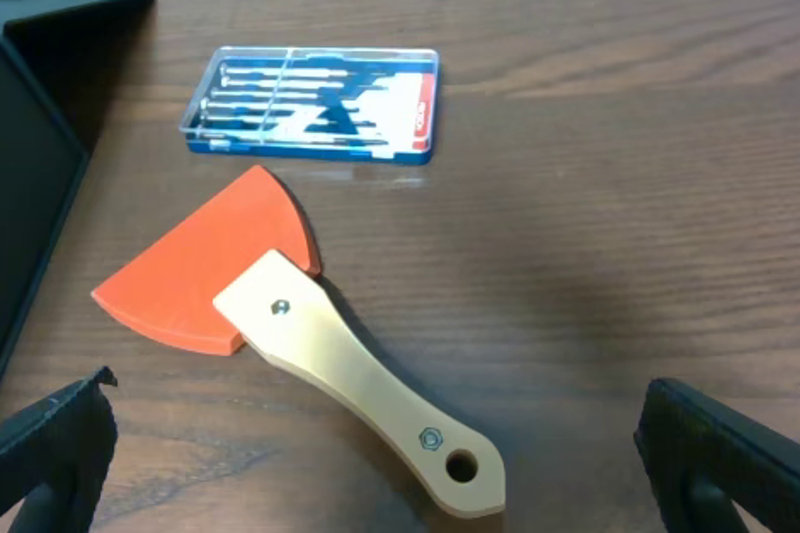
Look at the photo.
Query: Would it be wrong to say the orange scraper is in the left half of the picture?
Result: No
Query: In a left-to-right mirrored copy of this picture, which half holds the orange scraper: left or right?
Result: Right
